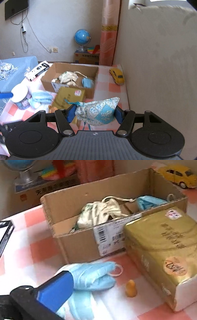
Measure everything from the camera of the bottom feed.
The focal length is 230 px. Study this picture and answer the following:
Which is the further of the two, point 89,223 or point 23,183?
point 23,183

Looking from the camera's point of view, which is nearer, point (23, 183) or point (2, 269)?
point (2, 269)

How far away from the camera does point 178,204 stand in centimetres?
34.8

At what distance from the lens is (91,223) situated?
39.0 centimetres

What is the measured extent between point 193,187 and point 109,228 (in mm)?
274

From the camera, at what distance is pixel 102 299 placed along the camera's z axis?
307 mm

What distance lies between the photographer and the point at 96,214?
40.1 cm

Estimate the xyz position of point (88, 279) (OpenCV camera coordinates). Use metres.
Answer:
(-0.012, 0.044, 0.253)

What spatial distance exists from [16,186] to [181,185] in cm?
88.8

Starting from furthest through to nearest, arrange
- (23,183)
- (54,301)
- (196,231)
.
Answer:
(23,183) > (196,231) > (54,301)

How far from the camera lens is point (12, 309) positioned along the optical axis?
0.307ft

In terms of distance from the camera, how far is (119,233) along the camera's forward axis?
1.117 ft

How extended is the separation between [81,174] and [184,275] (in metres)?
0.860

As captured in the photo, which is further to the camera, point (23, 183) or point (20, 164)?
point (23, 183)

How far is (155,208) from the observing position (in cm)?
33.5

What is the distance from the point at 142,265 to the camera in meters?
0.310

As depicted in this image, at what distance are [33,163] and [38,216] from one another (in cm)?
71.1

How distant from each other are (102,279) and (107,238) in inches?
2.92

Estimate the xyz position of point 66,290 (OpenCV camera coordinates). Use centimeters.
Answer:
(-2.1, 3.2, 13.9)

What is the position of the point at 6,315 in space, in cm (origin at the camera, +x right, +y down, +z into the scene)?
(-4.3, 3.4, 9.4)

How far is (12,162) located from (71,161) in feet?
1.278

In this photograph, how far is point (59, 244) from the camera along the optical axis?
1.040 feet

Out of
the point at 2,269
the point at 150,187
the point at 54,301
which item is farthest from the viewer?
the point at 150,187
